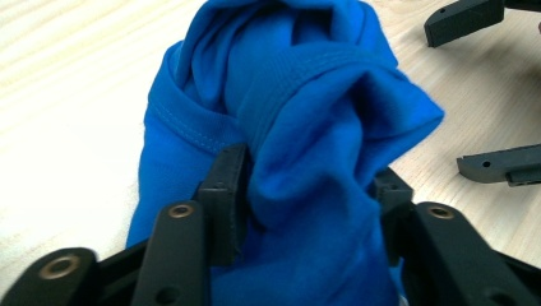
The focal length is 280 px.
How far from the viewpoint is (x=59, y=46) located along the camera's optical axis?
0.477ft

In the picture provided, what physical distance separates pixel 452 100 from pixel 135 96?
0.610ft

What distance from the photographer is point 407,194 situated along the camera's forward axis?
0.074 metres

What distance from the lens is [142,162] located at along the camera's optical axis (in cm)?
10.0

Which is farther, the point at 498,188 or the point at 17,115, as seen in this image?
the point at 498,188

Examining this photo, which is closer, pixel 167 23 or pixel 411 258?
pixel 411 258

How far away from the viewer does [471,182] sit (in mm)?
151

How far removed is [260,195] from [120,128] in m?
0.094

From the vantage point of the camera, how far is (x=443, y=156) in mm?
156

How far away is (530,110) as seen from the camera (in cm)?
17.9

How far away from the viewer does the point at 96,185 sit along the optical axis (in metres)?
0.121

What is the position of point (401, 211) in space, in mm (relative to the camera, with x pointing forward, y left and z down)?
(75, -36, 16)

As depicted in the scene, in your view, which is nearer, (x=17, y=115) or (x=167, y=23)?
(x=17, y=115)

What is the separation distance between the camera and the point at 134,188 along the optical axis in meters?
0.124

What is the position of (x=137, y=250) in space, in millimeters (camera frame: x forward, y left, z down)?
(65, 32, 23)

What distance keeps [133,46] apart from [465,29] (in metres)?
0.199

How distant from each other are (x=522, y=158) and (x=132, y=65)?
19.3cm
